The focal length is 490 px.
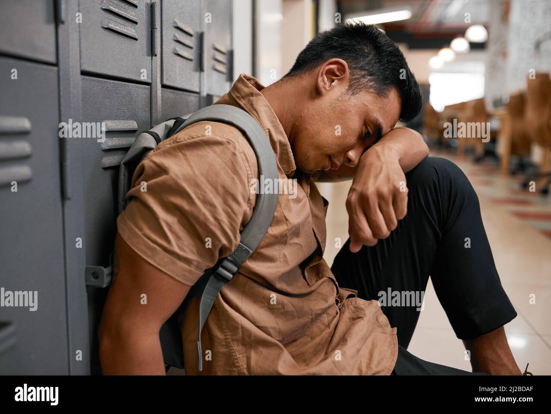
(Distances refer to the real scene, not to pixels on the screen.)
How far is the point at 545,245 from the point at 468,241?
1.92m

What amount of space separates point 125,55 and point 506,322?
3.08 ft

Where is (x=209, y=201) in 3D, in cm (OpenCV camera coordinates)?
(-9, -1, 67)

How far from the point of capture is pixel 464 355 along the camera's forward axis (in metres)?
1.41

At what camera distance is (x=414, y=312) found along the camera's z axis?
1.07 metres

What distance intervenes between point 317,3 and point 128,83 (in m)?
6.28

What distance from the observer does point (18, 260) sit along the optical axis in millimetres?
631

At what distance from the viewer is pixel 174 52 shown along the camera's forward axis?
116 centimetres

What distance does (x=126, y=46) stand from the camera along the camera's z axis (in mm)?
909

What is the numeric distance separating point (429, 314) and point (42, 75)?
1497mm

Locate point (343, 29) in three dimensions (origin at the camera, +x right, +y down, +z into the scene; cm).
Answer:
(14, -36, 100)

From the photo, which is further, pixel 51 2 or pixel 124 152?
pixel 124 152

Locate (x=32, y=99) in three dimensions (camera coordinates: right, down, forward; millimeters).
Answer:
(-317, -140, 640)

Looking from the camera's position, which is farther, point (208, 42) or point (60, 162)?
point (208, 42)

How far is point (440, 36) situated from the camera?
48.1 ft

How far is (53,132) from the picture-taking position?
689 mm

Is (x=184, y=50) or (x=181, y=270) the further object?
(x=184, y=50)

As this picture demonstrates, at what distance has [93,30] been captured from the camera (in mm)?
783

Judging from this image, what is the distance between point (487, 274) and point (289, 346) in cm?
47

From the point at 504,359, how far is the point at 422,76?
1646 centimetres

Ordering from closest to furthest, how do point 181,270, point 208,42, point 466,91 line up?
1. point 181,270
2. point 208,42
3. point 466,91

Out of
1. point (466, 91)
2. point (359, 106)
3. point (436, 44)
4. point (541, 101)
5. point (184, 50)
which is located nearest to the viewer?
point (359, 106)

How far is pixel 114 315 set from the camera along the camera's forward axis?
2.31ft
